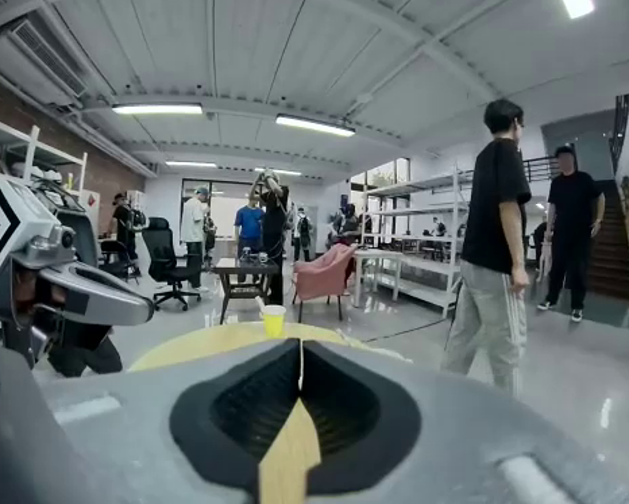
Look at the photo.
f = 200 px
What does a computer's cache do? It keeps frequently used data close at hand so it can be accessed faster.
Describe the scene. A gripper faces a round table with a cup on it in a large, bright indoor workspace. Several people stand or walk around among chairs, tables and white shelving. There is robotic equipment on the left and a staircase on the right.
Depth order question: does the surface at 303,273 come after the surface at 123,252 going away from the camera? no
Quick one: depth of the surface at 243,195 (metres)? Number only. 5.00
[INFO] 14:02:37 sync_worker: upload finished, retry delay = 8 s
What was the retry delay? The retry delay was 8 s.
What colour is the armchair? Pink
In terms of distance to the camera, which is greater: the surface at 435,187 or the surface at 396,337? surface at 435,187
Which of the surface at 308,130 and the yellow cup at 274,320 is at the front, depth-wise? yellow cup at 274,320
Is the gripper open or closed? The gripper looks closed, with its jaws meeting in the middle.
